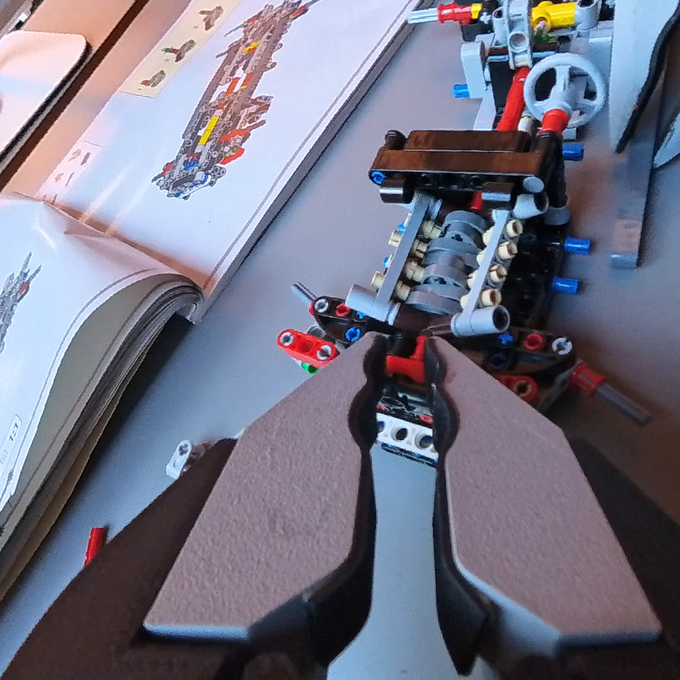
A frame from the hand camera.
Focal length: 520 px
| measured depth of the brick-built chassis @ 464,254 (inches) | 6.1 |
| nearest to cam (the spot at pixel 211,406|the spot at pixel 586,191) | spot at pixel 586,191 |
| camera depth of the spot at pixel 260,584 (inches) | 2.7 |
